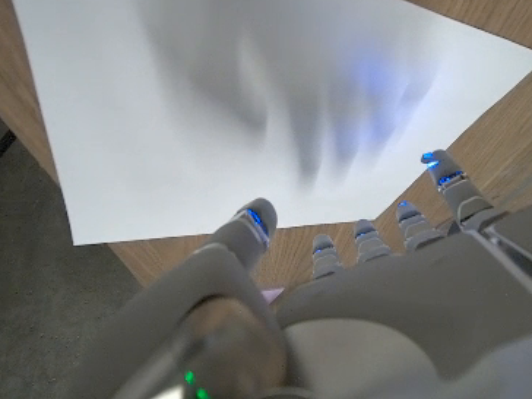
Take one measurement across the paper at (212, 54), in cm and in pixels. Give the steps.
True size ≈ 22.3 cm
Opposite edges: (32, 70), (482, 32)
Size in pixels = sqrt((482 - 32)^2 + (70 - 32)^2) = 452 px
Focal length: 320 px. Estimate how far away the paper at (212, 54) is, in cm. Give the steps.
Depth = focal length * true size / size in pixels = 320 * 22.3 / 452 = 15.8 cm
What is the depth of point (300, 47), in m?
0.161
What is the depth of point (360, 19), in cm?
15.8
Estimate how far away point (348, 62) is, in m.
0.177
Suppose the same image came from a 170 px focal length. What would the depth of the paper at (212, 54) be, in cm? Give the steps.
Depth = focal length * true size / size in pixels = 170 * 22.3 / 452 = 8.4 cm
